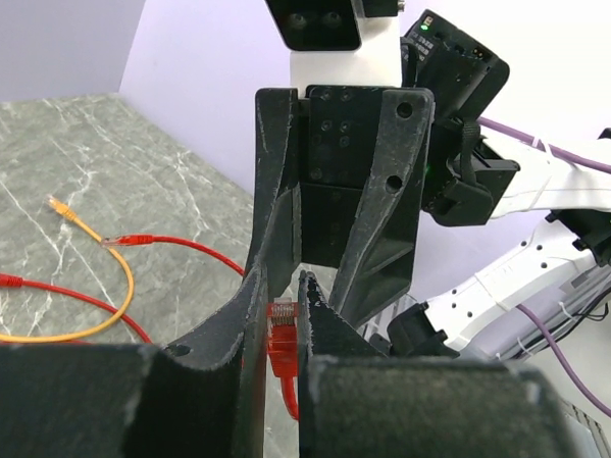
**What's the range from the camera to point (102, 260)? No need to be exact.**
51 centimetres.

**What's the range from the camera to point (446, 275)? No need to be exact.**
80 centimetres.

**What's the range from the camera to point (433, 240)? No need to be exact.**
78 centimetres.

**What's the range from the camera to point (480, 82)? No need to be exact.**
25 centimetres.

